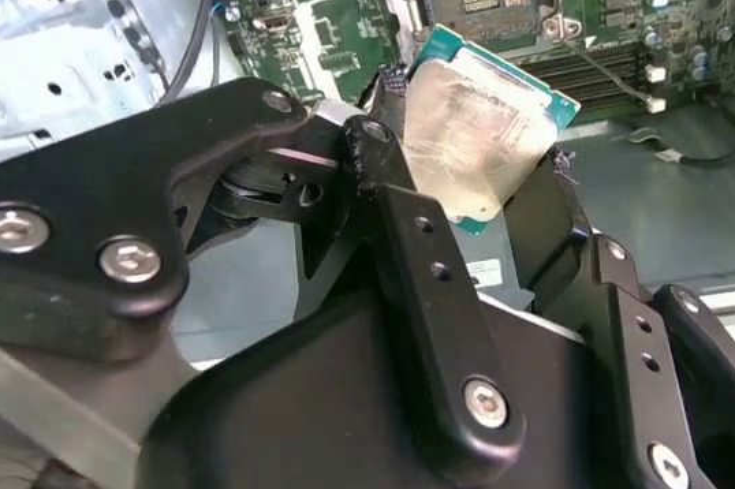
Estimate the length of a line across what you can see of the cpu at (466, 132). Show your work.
True span ~ 4.1 cm
Edge pixels: (405, 95), (530, 171)
Span in the image = sqrt((530 - 405)**2 + (171 - 95)**2) = 146 px
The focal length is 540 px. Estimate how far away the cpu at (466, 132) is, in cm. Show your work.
Depth = focal length * true span / span in the image = 540 * 4.1 / 146 = 15.2 cm
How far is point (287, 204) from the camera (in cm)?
10.5
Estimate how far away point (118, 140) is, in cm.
7.6
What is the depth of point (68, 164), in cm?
6.8
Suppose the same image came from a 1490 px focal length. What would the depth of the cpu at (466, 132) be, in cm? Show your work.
Depth = focal length * true span / span in the image = 1490 * 4.1 / 146 = 41.8 cm
